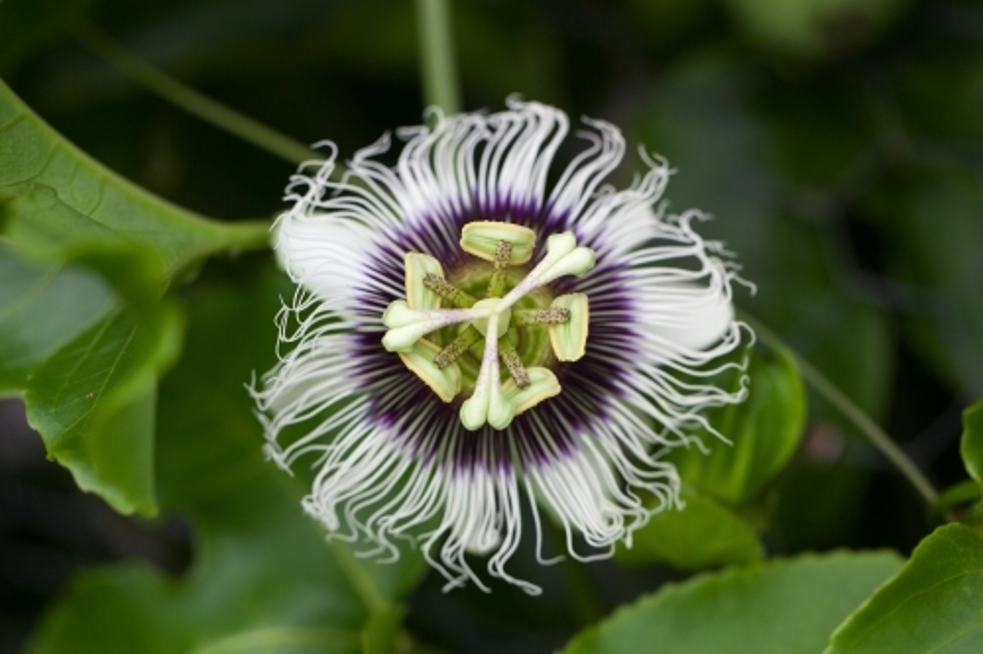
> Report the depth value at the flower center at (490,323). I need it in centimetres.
It's 24.0 centimetres away.
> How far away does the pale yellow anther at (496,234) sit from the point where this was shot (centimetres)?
Roughly 24.2 centimetres from the viewpoint.
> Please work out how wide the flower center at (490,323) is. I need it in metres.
About 0.029 metres across.
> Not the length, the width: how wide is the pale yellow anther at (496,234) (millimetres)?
5 millimetres, roughly.
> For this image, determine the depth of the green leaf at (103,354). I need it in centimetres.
Roughly 22.9 centimetres from the viewpoint.
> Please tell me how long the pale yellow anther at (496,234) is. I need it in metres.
Approximately 0.010 metres.
